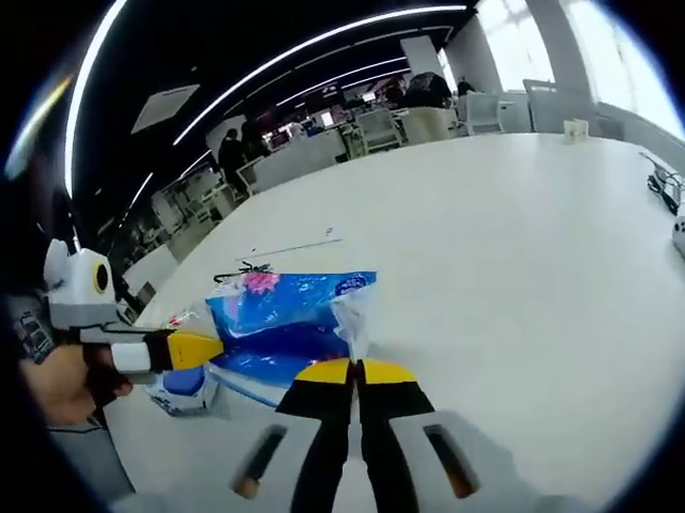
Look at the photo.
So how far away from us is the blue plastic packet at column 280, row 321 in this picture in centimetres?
about 13.1cm
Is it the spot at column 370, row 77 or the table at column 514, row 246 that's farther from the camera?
the spot at column 370, row 77
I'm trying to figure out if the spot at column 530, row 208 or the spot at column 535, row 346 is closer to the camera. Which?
the spot at column 535, row 346
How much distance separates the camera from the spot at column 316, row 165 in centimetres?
about 102.6cm
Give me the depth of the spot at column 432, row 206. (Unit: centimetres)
about 36.0cm
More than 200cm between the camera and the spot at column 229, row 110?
yes
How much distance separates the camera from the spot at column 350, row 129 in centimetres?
about 298.8cm
